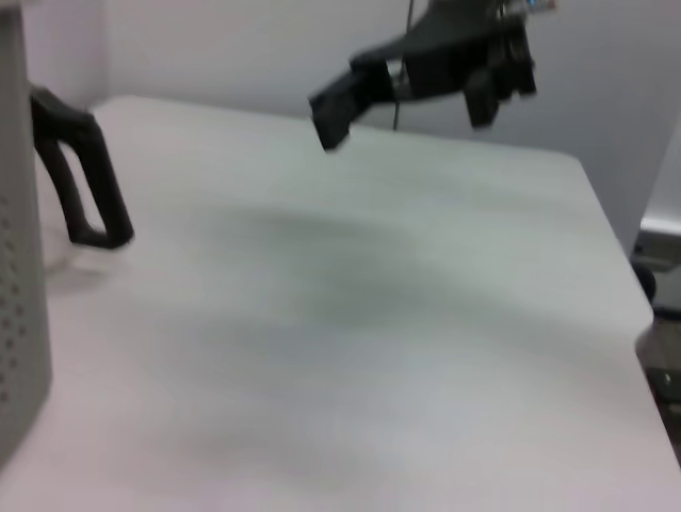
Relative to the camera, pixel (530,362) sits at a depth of 38.9 cm.
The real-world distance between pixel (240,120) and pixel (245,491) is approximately 59.2 cm.
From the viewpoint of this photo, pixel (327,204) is 58.1 cm away.
